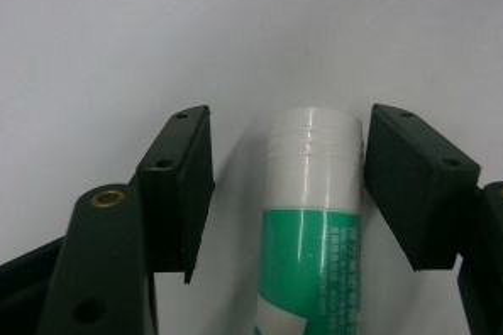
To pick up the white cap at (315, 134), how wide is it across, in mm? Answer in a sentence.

A grasp on the white cap at (315, 134) requires a jaw opening of about 24 mm.

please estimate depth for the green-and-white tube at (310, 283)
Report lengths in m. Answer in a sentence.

The green-and-white tube at (310, 283) lies at roughly 0.083 m from the camera.

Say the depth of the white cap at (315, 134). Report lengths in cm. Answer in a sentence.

The distance from the camera to the white cap at (315, 134) is 9.4 cm.

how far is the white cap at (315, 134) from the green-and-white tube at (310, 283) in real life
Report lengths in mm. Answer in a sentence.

The 3D distance between the green-and-white tube at (310, 283) and the white cap at (315, 134) comes to 36 mm.

